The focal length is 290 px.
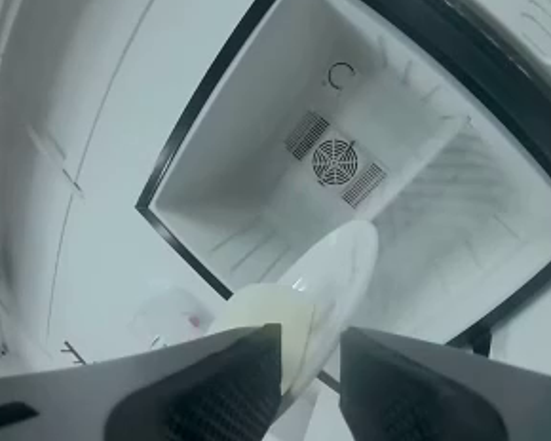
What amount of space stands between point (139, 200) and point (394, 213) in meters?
0.417

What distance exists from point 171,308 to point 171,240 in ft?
3.581

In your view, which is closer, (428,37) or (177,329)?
(428,37)

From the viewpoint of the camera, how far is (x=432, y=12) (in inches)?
6.90

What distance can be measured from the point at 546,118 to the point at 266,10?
11.50 inches

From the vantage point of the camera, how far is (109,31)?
115.3cm

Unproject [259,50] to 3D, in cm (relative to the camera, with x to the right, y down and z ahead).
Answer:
(-2.3, -19.3, 29.5)

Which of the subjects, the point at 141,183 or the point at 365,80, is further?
the point at 141,183

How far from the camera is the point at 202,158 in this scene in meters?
0.406

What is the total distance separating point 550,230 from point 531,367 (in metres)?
0.152

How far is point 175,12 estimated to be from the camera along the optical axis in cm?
98.9

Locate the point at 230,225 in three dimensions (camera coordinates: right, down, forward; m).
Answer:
(-0.075, 0.009, 0.487)

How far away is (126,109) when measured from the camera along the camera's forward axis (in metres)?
1.232

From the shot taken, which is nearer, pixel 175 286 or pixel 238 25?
pixel 238 25

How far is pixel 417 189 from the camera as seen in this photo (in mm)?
451

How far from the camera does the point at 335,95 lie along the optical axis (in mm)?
451

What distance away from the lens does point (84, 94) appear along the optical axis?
1328 mm

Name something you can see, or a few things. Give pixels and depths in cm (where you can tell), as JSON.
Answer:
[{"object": "fridge", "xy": [379, 143], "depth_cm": 45.1}, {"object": "plate", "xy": [327, 278]}]
